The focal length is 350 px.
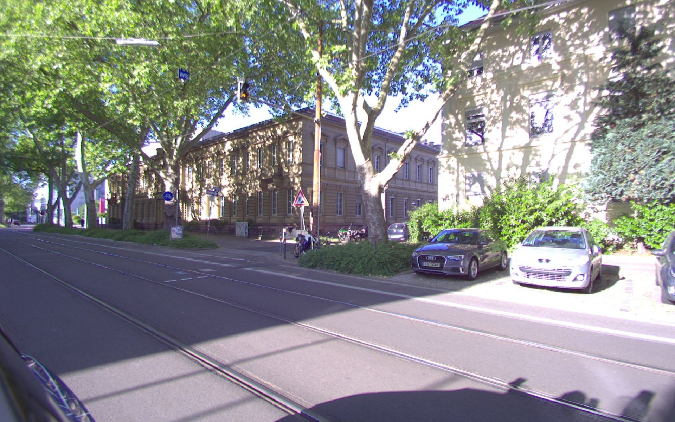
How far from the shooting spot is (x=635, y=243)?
14.2 meters

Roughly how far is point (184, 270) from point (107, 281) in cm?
238

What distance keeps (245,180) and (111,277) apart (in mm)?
27359

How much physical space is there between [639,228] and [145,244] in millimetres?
25599

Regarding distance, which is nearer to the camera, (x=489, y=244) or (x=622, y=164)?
(x=489, y=244)

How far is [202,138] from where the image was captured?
2470 centimetres

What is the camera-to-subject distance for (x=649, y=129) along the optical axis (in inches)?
498

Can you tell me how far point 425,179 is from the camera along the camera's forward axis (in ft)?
143

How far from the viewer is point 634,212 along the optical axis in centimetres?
1596

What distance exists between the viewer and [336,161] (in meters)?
32.7

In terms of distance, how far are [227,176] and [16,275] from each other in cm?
2945

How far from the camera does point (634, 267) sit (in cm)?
1165

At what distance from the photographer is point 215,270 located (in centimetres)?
1091

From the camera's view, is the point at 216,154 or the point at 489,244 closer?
the point at 489,244

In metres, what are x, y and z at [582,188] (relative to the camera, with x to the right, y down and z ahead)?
(10.41, -0.87, 14.59)

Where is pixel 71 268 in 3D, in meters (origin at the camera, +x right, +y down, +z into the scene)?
(-8.23, 1.80, 11.05)

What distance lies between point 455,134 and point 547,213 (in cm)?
852

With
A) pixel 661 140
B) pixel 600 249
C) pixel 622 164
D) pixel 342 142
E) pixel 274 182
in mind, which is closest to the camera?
pixel 600 249

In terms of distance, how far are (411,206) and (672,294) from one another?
3393cm

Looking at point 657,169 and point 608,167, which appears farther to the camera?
point 608,167

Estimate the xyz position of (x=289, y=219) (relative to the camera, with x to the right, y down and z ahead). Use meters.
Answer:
(-3.74, 0.84, 30.83)

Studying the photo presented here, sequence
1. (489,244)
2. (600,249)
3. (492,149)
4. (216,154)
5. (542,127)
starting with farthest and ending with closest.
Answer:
(216,154), (542,127), (492,149), (489,244), (600,249)

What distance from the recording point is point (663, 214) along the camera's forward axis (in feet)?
41.9
